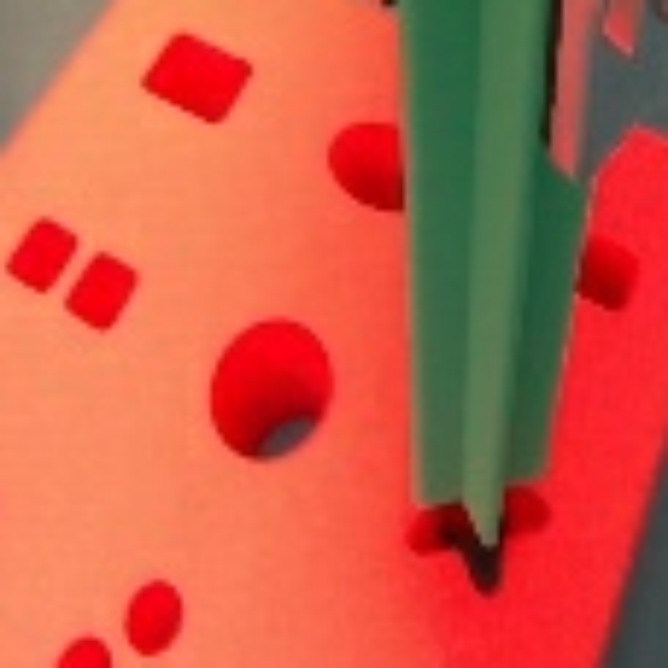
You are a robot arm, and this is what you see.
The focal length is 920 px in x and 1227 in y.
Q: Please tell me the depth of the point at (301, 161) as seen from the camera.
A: 30.3 cm.
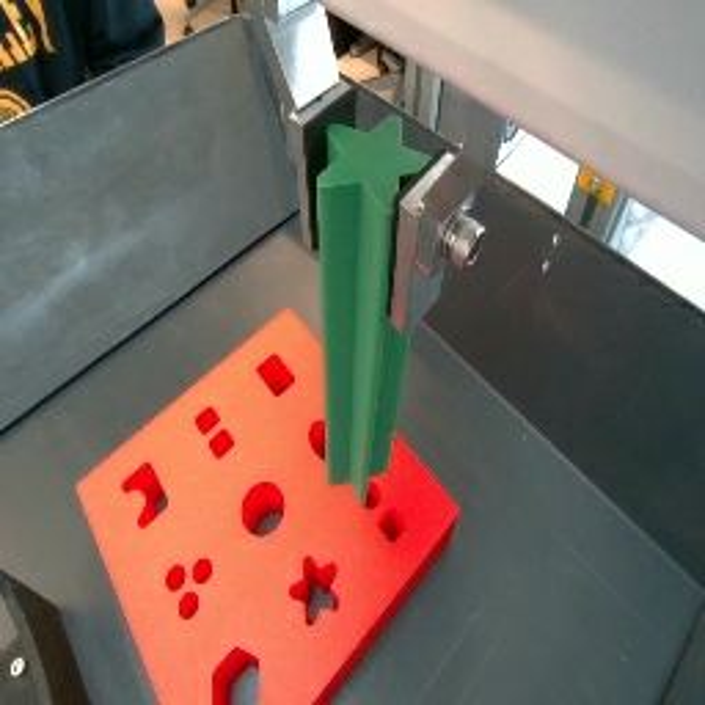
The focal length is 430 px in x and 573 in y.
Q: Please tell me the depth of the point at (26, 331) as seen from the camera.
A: 44.8 cm.
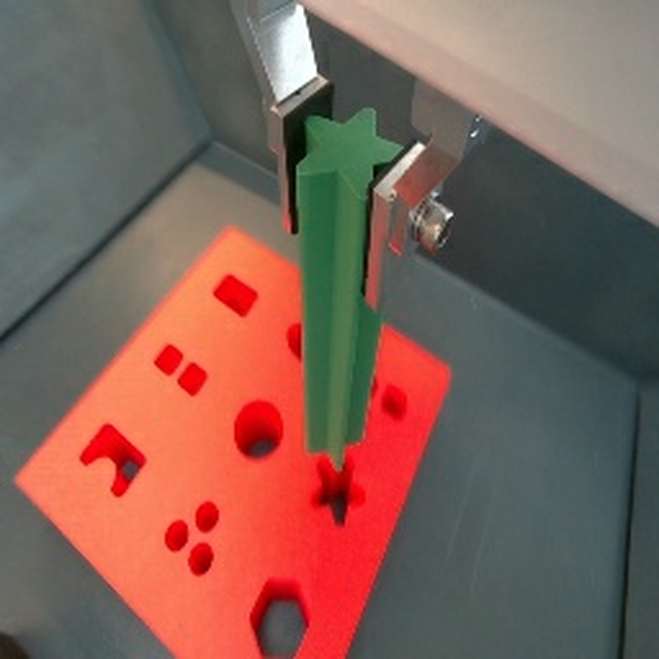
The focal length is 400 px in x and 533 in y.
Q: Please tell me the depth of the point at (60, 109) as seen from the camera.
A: 41.3 cm.
